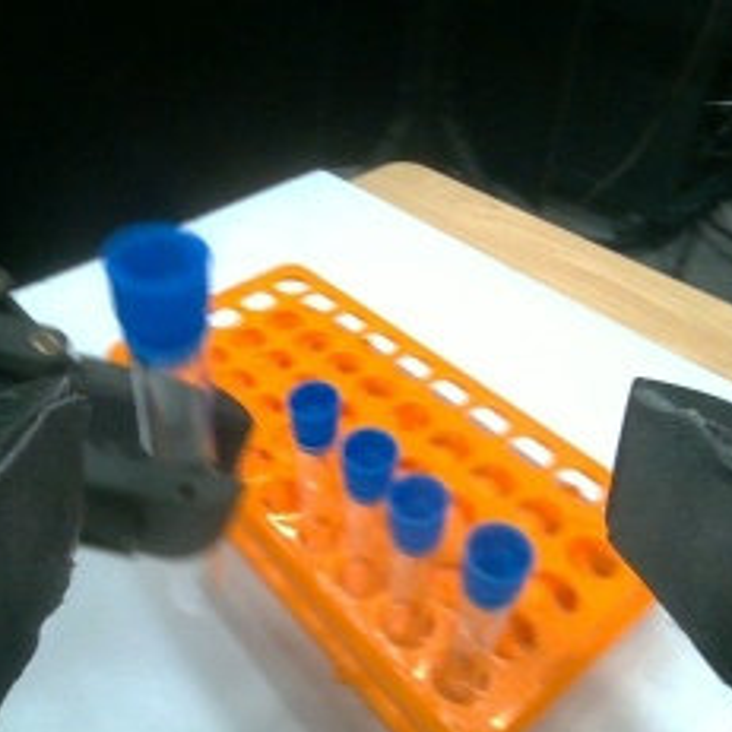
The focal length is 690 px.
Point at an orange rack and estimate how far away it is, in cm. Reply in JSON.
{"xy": [296, 334], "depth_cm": 34.2}
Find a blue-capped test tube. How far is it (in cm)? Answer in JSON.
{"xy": [153, 258], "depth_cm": 11.3}
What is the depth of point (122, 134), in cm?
115.4
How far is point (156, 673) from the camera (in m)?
0.268
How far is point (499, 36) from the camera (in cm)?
140.7
